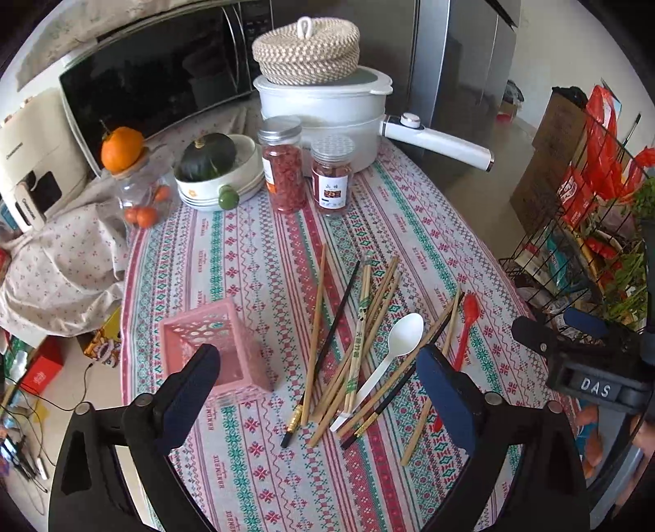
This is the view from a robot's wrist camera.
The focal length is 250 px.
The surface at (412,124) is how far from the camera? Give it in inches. Approximately 14.0 inches.
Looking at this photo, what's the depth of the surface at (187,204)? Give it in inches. That's 15.0 inches.
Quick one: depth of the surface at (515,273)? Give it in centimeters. The depth is 42.2 centimeters.
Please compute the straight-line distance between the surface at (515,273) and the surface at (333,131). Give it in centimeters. My estimate is 46.4 centimeters.
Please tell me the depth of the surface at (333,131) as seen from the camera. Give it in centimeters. The depth is 34.0 centimeters.
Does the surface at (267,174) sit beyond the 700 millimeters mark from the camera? No.
